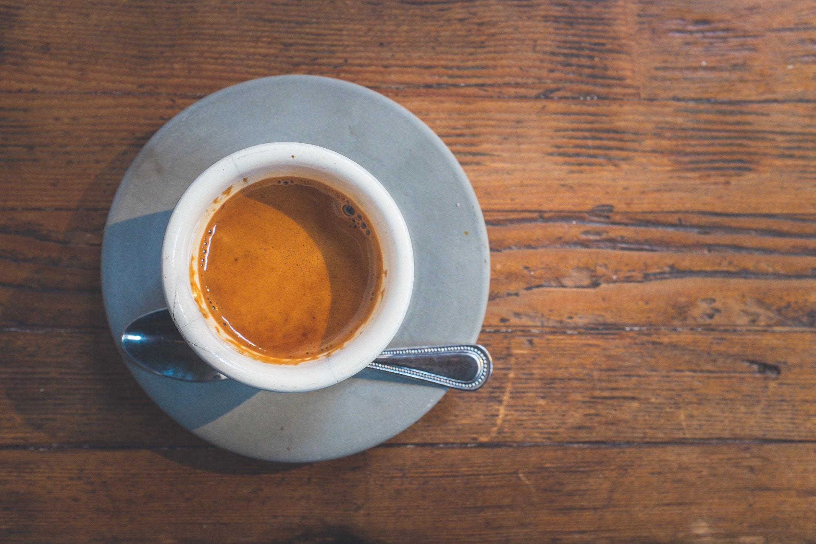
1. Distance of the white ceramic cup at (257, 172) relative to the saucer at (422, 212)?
54mm.
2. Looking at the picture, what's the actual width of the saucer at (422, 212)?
125mm.
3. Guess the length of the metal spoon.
119mm.
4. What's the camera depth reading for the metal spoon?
198mm.
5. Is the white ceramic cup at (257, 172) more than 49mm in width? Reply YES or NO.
YES.
